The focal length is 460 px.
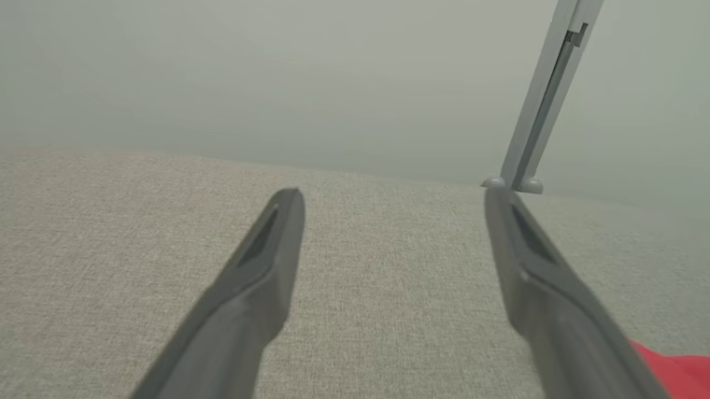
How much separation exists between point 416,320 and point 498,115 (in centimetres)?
51.5

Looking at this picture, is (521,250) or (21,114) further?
(21,114)

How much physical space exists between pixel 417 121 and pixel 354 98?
0.103m

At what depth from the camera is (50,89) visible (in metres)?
0.654

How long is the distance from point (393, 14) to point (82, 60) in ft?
1.394

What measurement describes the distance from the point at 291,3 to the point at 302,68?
89 millimetres

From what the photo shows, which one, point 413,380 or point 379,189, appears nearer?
point 413,380

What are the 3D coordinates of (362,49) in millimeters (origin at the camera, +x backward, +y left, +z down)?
(-635, -11, -214)

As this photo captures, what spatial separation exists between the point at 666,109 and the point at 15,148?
85.7 centimetres

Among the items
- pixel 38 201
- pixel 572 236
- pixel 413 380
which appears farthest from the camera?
pixel 572 236

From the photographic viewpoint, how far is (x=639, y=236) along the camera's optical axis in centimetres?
38.5

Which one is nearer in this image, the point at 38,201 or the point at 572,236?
the point at 38,201

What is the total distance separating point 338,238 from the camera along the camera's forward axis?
0.322 m

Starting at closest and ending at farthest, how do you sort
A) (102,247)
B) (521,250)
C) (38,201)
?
(521,250) < (102,247) < (38,201)

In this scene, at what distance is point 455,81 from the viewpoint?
2.174ft

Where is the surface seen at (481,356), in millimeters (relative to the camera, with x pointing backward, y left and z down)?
(-242, -68, 83)

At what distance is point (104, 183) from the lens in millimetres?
357

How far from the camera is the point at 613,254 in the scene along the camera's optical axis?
13.74 inches

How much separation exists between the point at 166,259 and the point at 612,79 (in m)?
0.683

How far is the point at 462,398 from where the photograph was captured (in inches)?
8.66

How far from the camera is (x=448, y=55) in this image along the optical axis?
0.641 m

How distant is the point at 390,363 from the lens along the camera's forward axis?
0.766 ft

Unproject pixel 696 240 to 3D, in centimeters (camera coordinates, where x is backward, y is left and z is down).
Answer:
(-39.7, -32.2, 4.0)
